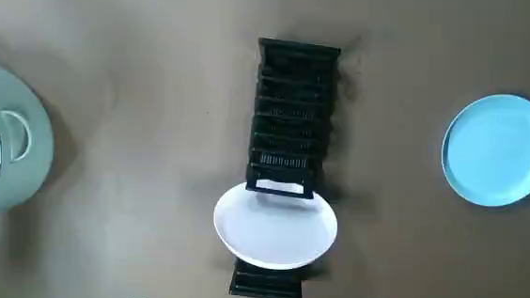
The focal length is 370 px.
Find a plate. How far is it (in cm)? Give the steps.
Location: (499, 141)
Edges: (498, 94), (498, 205)
Span in the image = 205 − 94 = 111 px
Physical span ≈ 18.6 cm
Depth = focal length × physical span / span in the image = 370 × 18.6 / 111 = 62.0 cm
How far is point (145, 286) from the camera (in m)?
0.668
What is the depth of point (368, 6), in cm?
57.9
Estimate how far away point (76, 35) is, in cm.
59.5
